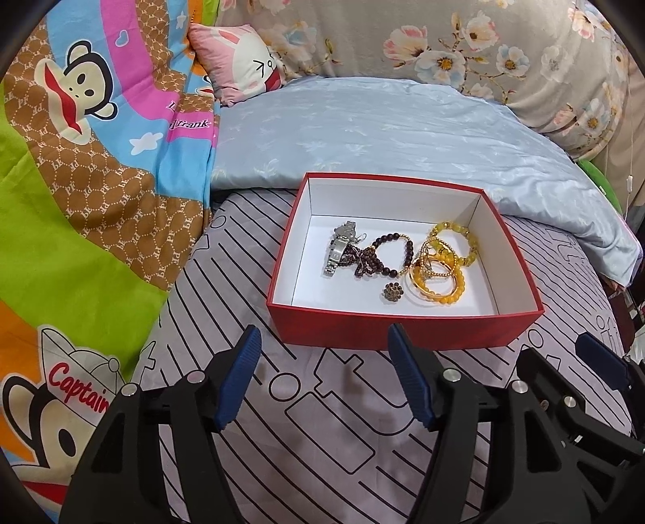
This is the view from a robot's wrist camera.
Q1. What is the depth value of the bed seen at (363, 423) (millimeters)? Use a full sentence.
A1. The bed seen at (363, 423) is at a depth of 162 mm.

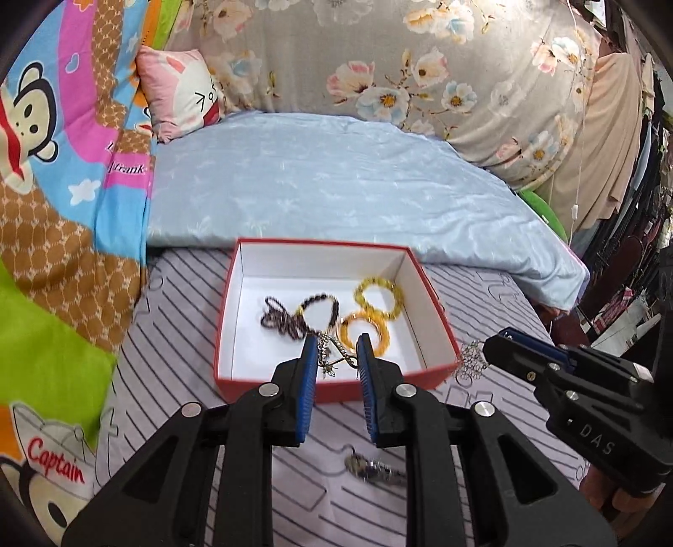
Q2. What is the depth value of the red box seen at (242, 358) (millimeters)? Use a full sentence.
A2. The red box seen at (242, 358) is at a depth of 254 mm.

